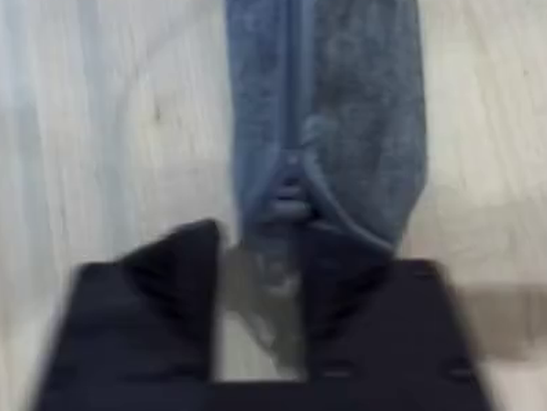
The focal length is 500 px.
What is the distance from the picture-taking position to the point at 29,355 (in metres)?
0.275

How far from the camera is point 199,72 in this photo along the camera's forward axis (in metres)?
0.272

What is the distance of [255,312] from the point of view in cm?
26.0

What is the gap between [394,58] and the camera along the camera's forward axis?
201mm

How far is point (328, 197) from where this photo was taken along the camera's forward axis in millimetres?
192

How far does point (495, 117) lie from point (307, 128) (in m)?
0.119

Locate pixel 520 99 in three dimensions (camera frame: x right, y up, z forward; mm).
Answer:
(119, 51, 249)

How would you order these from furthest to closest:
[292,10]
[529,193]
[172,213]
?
[172,213], [529,193], [292,10]

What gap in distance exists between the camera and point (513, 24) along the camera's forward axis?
0.824 feet

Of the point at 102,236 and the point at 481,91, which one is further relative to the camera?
the point at 102,236

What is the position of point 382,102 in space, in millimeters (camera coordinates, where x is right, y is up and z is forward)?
(42, 40, 196)

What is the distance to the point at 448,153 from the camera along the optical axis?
252 mm

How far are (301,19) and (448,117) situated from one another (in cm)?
11.0

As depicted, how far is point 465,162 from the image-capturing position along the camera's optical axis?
0.821ft

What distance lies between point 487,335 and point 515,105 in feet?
0.367

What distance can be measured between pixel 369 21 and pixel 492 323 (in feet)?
0.499

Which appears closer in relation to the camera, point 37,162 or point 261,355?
point 261,355

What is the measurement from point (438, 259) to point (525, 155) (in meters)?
0.065

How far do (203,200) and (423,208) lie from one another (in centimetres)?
11.2

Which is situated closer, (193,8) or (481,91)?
(481,91)

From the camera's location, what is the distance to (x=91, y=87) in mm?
280

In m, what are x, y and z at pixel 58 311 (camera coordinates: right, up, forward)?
(-0.119, -0.058, 0.274)

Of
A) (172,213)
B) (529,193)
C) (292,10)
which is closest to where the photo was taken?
(292,10)
